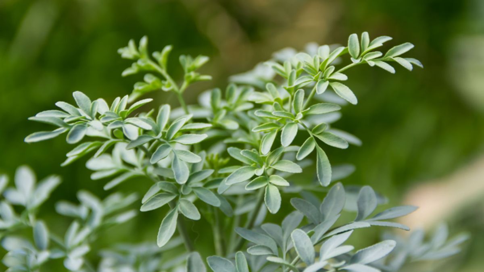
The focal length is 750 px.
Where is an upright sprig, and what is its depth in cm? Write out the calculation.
Position in the image: (160, 69)
Endpoints: (117, 52), (209, 79)
Apparent span = √((209 − 117)² + (79 − 52)²) = 96 px
Physical span ≈ 4.2 cm
Distance = focal length × physical span / apparent span = 750 × 4.2 / 96 = 32.8 cm
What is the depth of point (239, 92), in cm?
33.9
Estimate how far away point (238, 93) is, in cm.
33.9
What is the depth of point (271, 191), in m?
0.275
